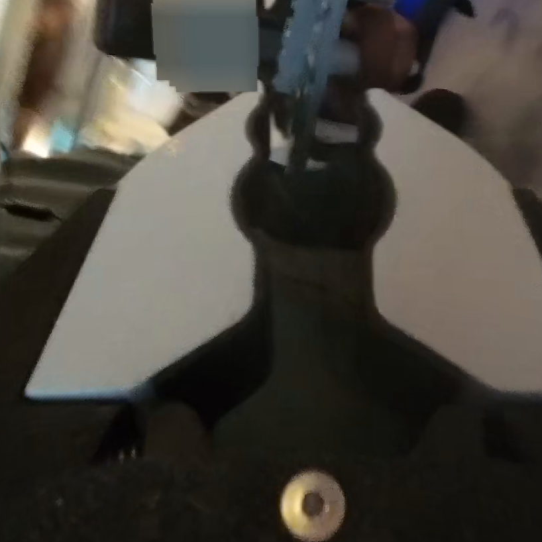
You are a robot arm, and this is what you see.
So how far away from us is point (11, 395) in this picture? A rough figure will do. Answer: Approximately 0.07 m
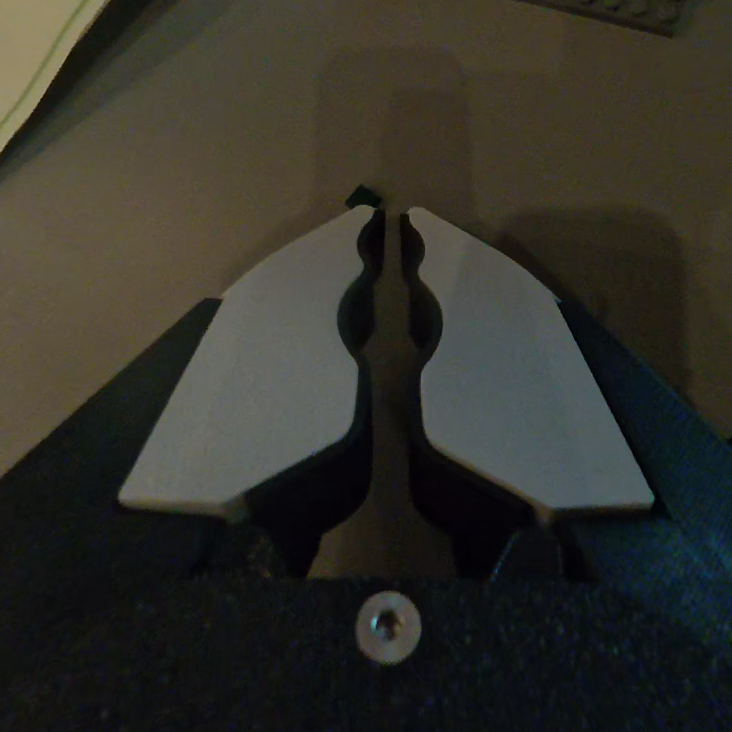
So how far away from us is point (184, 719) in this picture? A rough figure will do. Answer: Approximately 0.05 m
